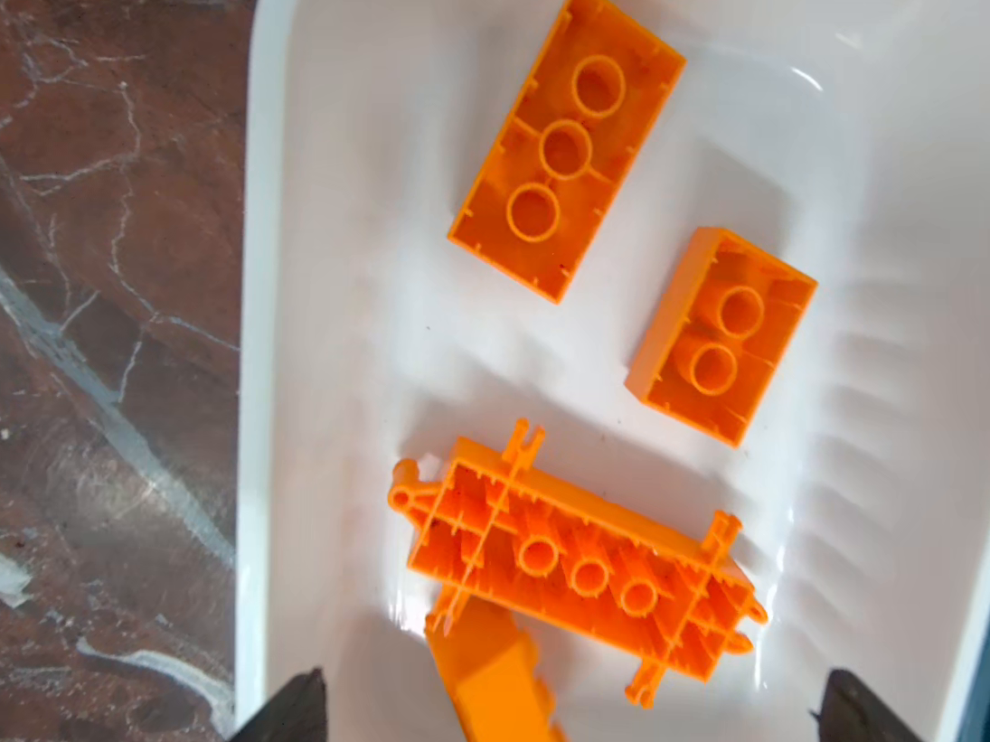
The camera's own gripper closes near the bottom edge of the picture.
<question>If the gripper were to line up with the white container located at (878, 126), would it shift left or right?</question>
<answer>Right</answer>
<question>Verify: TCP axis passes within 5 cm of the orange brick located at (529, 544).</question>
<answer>Yes</answer>
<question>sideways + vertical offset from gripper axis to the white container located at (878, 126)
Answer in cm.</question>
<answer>Right 8.7 cm, up 6.7 cm</answer>
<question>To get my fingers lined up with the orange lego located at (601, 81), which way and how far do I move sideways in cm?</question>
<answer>Right 0.9 cm</answer>
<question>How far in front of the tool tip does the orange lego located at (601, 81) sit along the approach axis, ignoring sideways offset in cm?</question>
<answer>10.0 cm</answer>
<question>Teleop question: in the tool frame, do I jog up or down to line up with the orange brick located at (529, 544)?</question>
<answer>Down</answer>
